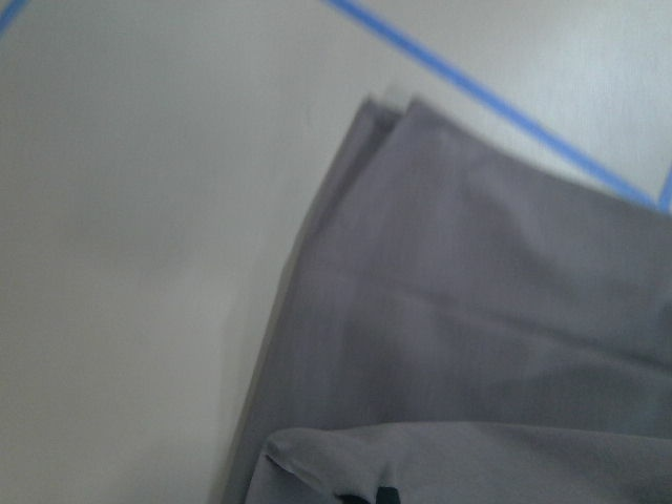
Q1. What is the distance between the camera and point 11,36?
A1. The camera is 10.7in from point 11,36.

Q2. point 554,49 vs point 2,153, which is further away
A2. Point 554,49, by depth.

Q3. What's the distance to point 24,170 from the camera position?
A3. It's roughly 10.5in from the lens.

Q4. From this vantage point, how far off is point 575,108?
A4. Roughly 12.7in from the viewpoint.

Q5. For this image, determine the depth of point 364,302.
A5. Around 11.3in.

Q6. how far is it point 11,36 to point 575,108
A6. 13.6in or so.

